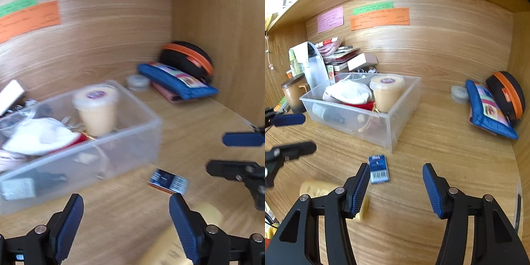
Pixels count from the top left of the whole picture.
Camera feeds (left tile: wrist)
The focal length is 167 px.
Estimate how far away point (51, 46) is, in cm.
28.8
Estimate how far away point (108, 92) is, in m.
0.23
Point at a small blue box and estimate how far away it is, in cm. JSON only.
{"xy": [168, 181], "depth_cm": 21.1}
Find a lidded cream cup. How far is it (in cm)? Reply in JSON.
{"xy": [97, 109], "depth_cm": 21.9}
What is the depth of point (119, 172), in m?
0.23
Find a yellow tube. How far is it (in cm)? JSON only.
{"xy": [170, 255], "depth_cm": 12.8}
